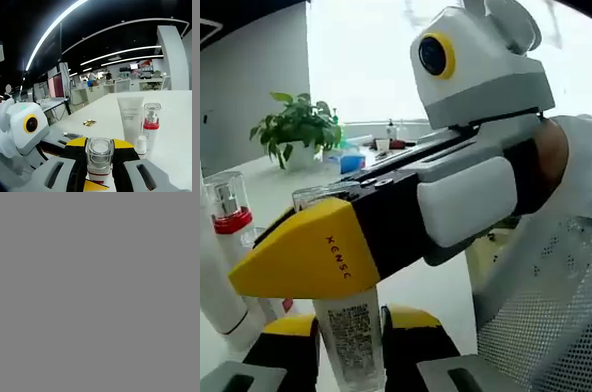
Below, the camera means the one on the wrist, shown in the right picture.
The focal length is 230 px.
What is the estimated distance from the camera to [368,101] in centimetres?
226.9

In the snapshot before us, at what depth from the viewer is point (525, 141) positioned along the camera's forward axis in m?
0.07

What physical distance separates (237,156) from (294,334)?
319.8 centimetres

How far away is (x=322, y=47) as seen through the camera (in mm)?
2070

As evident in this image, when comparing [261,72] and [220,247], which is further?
[261,72]

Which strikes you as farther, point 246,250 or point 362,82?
point 362,82

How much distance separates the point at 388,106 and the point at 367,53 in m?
0.64

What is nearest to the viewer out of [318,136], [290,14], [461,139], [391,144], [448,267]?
[461,139]

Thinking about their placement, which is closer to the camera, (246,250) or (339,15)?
(246,250)

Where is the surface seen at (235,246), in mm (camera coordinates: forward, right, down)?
(156, -136, 43)

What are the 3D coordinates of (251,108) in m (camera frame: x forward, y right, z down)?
(2.267, -1.743, -1.141)

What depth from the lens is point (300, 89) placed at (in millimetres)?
2205

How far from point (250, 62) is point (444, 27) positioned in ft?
10.31

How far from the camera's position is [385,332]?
87 millimetres

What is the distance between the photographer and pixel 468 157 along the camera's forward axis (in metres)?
0.07

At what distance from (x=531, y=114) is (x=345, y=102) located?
8.138 feet

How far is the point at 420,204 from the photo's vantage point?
6.6 cm

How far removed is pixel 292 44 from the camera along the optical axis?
202.6 centimetres

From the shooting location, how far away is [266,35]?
1973 millimetres

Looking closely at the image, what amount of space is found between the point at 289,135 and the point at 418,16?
2.16 metres

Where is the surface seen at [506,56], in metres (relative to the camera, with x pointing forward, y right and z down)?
(0.080, 0.054, -0.062)

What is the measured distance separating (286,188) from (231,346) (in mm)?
581

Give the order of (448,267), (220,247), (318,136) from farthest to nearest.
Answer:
(318,136) → (448,267) → (220,247)
